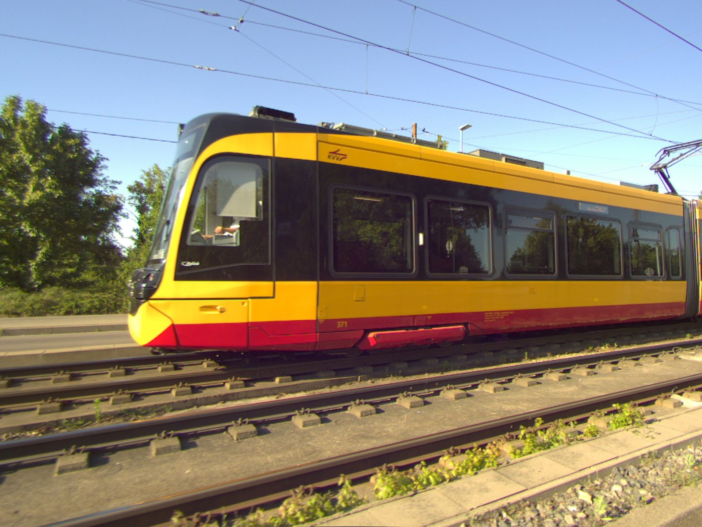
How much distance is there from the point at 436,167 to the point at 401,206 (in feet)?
7.61

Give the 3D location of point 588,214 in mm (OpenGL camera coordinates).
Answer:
(5024, 1003, -9120)

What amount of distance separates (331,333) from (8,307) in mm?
11620

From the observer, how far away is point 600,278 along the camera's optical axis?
9258 mm

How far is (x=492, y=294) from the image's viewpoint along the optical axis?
7651 millimetres

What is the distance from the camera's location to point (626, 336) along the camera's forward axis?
10028 mm

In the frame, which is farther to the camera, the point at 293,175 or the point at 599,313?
the point at 599,313

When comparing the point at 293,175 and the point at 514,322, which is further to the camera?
the point at 514,322

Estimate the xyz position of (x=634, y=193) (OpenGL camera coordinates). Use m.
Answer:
(6.66, 1.59, -10.12)

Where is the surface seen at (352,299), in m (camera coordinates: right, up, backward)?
(0.03, -0.49, -6.19)

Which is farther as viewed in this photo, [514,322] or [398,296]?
[514,322]

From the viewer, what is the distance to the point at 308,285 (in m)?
5.97

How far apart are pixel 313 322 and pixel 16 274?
12.8m

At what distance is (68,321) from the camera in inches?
447

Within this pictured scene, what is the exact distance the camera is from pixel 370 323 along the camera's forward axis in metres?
6.37

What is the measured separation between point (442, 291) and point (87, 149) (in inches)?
525

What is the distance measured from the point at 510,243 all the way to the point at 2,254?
14.8 meters

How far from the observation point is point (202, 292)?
548 cm

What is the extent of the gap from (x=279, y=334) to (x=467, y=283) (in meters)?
3.36

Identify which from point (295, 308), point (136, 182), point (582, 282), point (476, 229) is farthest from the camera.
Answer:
point (136, 182)

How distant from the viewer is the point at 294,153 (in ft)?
19.5

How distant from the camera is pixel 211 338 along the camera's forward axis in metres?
5.56

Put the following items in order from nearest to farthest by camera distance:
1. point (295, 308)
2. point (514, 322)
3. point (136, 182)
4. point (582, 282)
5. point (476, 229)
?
point (295, 308) → point (514, 322) → point (582, 282) → point (476, 229) → point (136, 182)
